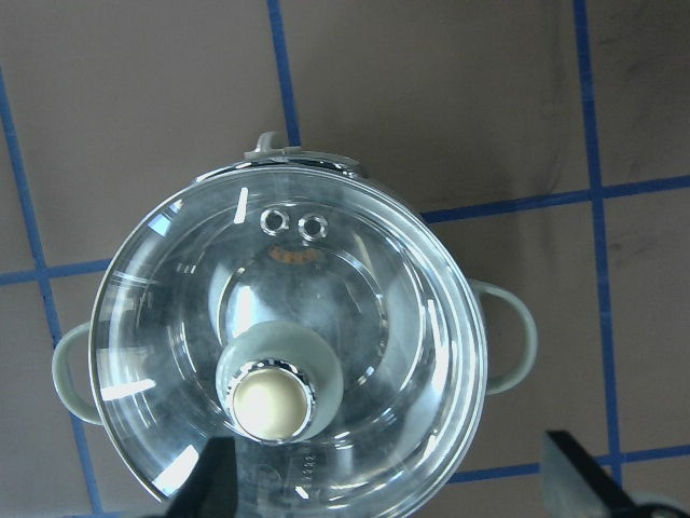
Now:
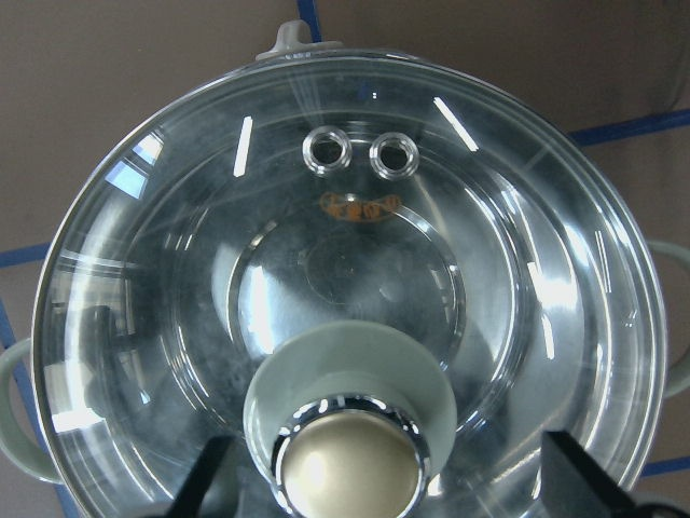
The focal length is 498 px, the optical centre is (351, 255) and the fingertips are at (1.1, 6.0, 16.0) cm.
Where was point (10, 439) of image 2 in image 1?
[66, 393]
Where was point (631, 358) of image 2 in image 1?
[471, 356]
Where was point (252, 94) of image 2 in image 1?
[235, 184]
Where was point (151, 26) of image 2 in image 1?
[179, 114]
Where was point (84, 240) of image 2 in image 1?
[128, 264]
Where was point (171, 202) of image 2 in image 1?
[183, 243]
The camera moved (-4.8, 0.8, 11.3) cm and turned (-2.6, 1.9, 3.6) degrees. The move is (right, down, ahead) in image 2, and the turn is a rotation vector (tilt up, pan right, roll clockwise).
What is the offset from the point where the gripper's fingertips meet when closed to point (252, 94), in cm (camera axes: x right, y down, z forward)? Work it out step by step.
In image 1: (235, 184)
Lens distortion: small
Corrected for the turn = (235, 184) rotated by (2.6, -1.9, -3.6) degrees = (212, 168)
Disparity in y = 168 - 94 = 74 px
Pixels from centre = 168 - 255 = -87 px
Depth = (focal length × move down - pixels from centre × move ahead) / disparity = (498 × 0.8 - (-87) × 11.3) / 74 = (398.4 - (-983.1)) / 74 = 1381.5 / 74 = 18.7 cm
Right of the camera = (x - centre x) × depth / focal length = (252 - 351) × 18.7 / 498 = -3.7 cm
Down from the camera = (y - centre y) × depth / focal length = (94 - 255) × 18.7 / 498 = -6.0 cm
Offset = (right, down, depth) - fingertips = (-3.7, -6.0, 18.7) - (1.1, 6.0, 16.0) = (-4.8, -12.0, 2.7) cm
Between the fingers? no
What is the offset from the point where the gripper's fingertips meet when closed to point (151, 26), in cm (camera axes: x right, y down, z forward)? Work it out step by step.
In image 1: (179, 114)
Lens distortion: small
Corrected for the turn = (179, 114) rotated by (2.6, -1.9, -3.6) degrees = (148, 99)
Disparity in y = 99 - 26 = 73 px
Pixels from centre = 99 - 255 = -156 px
Depth = (focal length × move down - pixels from centre × move ahead) / disparity = (498 × 0.8 - (-156) × 11.3) / 73 = (398.4 - (-1762.8)) / 73 = 2161.2 / 73 = 29.6 cm
Right of the camera = (x - centre x) × depth / focal length = (151 - 351) × 29.6 / 498 = -11.9 cm
Down from the camera = (y - centre y) × depth / focal length = (26 - 255) × 29.6 / 498 = -13.6 cm
Offset = (right, down, depth) - fingertips = (-11.9, -13.6, 29.6) - (1.1, 6.0, 16.0) = (-13.0, -19.6, 13.6) cm
Between the fingers? no
